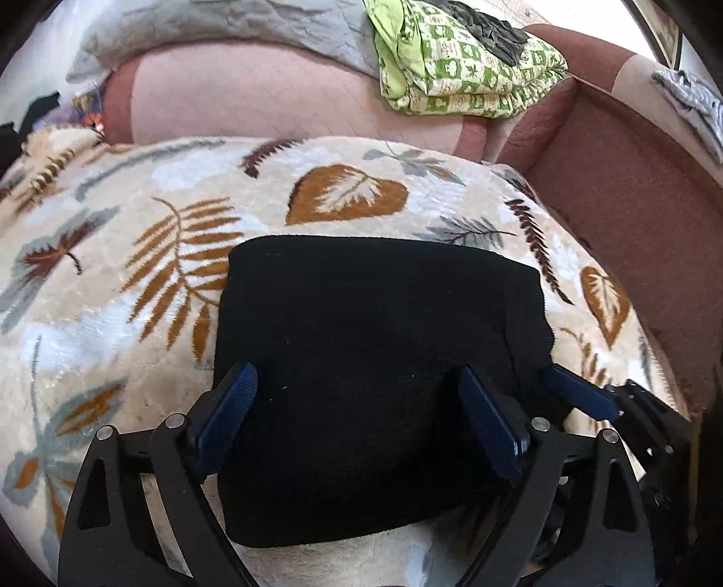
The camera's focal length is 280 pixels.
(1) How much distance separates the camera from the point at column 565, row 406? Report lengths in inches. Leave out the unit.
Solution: 5.2
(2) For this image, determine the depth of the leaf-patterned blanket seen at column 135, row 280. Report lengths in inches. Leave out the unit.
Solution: 5.7
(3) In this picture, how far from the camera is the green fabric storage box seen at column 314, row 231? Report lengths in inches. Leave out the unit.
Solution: Not visible.
